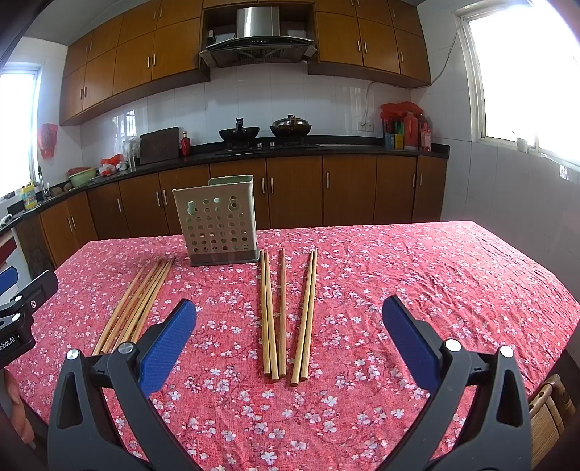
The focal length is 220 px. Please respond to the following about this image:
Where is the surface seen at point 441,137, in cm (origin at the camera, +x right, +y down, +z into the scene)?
(135.8, -87.2, 151.9)

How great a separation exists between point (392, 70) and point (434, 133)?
70.2 cm

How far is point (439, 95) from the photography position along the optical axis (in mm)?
1366

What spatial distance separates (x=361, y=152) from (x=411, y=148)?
0.620 m

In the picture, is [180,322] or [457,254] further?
[457,254]

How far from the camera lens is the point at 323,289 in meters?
0.311

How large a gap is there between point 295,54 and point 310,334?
6.500 ft

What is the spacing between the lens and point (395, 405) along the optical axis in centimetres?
14.0

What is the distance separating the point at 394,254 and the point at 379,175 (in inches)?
50.95

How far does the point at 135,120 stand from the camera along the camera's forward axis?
1563 millimetres

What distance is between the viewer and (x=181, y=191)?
315mm

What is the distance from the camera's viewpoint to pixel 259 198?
147.8 cm

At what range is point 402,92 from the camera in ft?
5.749

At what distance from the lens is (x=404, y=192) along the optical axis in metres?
1.581

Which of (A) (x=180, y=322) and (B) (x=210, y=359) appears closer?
(A) (x=180, y=322)

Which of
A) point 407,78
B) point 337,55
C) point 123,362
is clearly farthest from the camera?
point 407,78

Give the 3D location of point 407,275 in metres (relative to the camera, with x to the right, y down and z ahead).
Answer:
(0.193, 0.066, 0.326)
